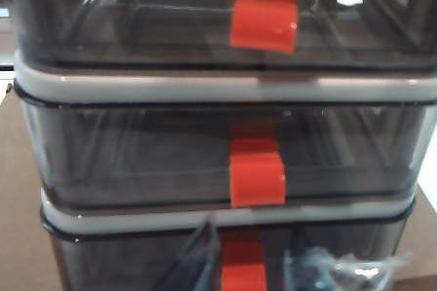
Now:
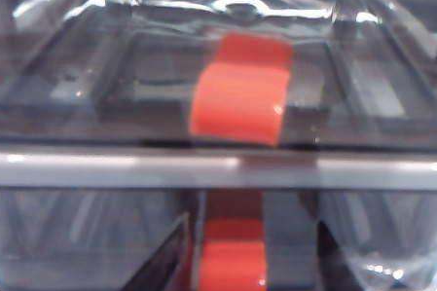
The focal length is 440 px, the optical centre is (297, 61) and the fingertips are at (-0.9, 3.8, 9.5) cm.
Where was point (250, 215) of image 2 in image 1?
[265, 135]
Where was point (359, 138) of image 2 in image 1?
[350, 61]
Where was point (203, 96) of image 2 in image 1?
[238, 16]
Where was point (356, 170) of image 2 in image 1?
[350, 85]
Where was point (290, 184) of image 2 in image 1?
[299, 97]
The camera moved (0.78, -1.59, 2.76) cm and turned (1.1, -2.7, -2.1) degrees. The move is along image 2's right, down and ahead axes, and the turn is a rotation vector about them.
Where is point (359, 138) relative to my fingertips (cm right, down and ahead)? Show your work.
Match in image 1: (350, 61)
Lens distortion: small
Without the rotation = (350, 61) rotated by (-1.1, 2.7, 2.1) degrees = (371, 72)
Parallax in y = 72 - 138 = -66 px
Pixels from centre = 72 - 61 = 11 px
Depth = (focal length * move down - pixels from centre * move ahead) / parallax = (440 * (-1.59) - 11 * 2.76) / (-66) = (-699.6 - 30.36) / (-66) = -729.96 / (-66) = 11.1 cm
Right of the camera = (x - centre x) * depth / focal length = (359 - 297) * 11.1 / 440 = 1.6 cm
Down from the camera = (y - centre y) * depth / focal length = (138 - 61) * 11.1 / 440 = 1.9 cm
From the fingertips = (right, down, depth) - fingertips = (1.6, 1.9, 11.1) - (-0.9, 3.8, 9.5) = (2.5, -1.9, 1.6) cm
If I closed now, would that point be between the fingertips? no
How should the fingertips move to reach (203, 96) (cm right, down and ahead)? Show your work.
Match in image 1: (238, 16)
Lens distortion: small
Without the rotation = (238, 16) rotated by (-1.1, 2.7, 2.1) degrees = (261, 23)
Parallax in y = 23 - 96 = -73 px
Pixels from centre = 23 - 61 = -38 px
Depth = (focal length * move down - pixels from centre * move ahead) / parallax = (440 * (-1.59) - (-38) * 2.76) / (-73) = (-699.6 - (-104.88)) / (-73) = -594.72 / (-73) = 8.1 cm
Right of the camera = (x - centre x) * depth / focal length = (203 - 297) * 8.1 / 440 = -1.7 cm
Down from the camera = (y - centre y) * depth / focal length = (96 - 61) * 8.1 / 440 = 0.6 cm
From the fingertips = (right, down, depth) - fingertips = (-1.7, 0.6, 8.1) - (-0.9, 3.8, 9.5) = (-0.8, -3.2, -1.4) cm
If I closed now, would that point be between the fingertips? no
